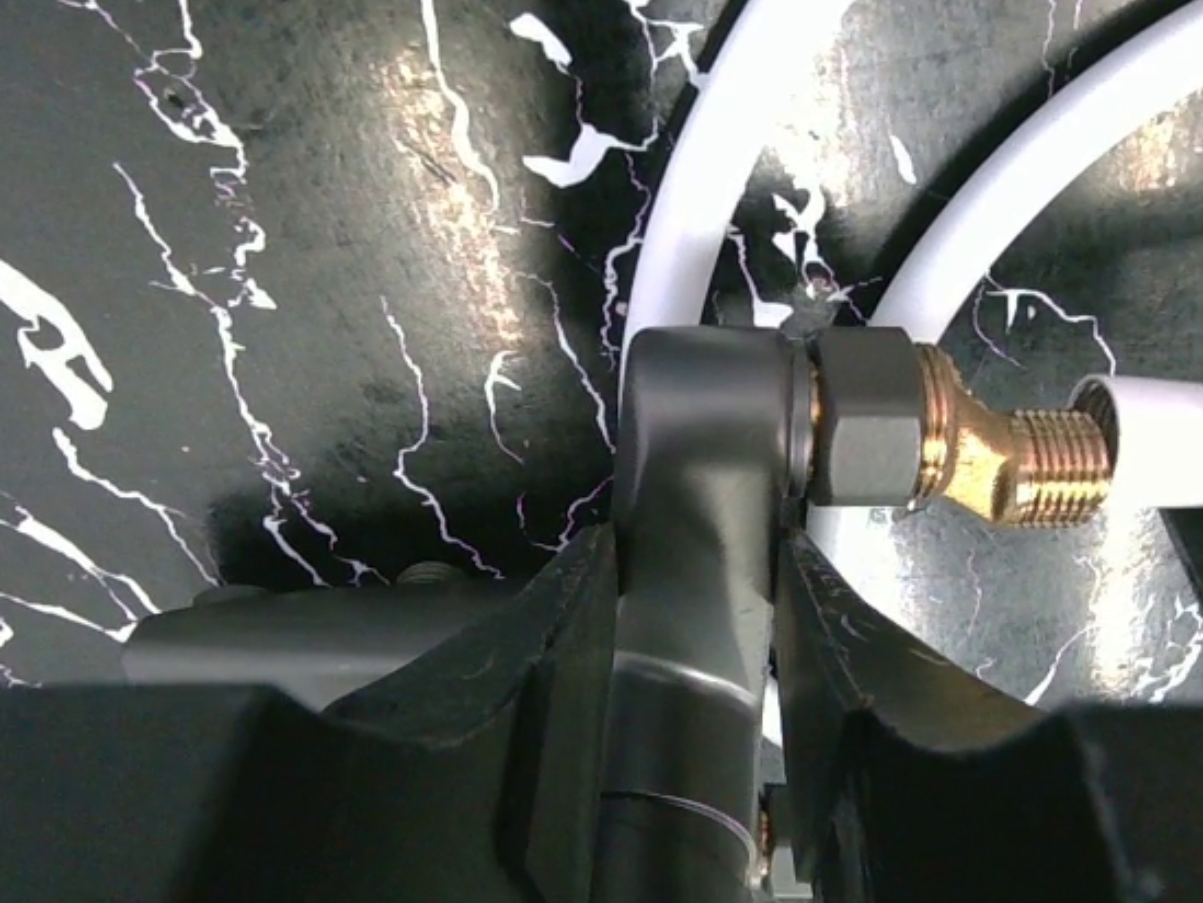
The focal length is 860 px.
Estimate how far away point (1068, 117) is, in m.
0.15
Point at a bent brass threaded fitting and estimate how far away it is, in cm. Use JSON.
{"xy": [1024, 470], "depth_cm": 13.2}
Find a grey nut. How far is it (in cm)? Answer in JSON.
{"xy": [868, 367], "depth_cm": 12.7}
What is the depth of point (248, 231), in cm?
15.6
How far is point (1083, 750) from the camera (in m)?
0.03
